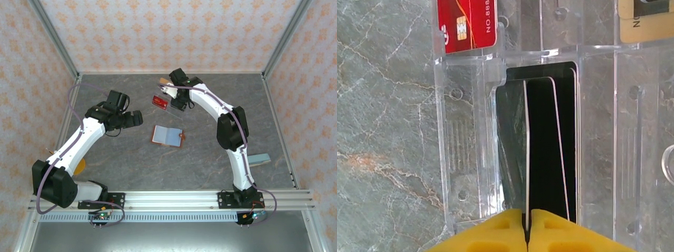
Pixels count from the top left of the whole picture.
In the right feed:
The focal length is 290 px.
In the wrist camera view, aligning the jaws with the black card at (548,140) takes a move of 0.3 inches right and 0.8 inches up.
